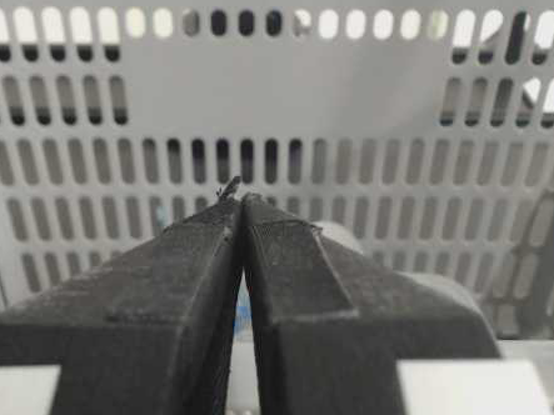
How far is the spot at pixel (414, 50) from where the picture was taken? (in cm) That's 45.0 cm.
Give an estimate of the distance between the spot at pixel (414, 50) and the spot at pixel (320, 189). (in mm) Approximately 108 mm.
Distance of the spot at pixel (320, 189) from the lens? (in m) Roughly 0.507 m.
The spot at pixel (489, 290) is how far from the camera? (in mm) About 564 mm from the camera.
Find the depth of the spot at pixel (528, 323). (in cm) Approximately 55.6 cm.
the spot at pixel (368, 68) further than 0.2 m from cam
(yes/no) yes
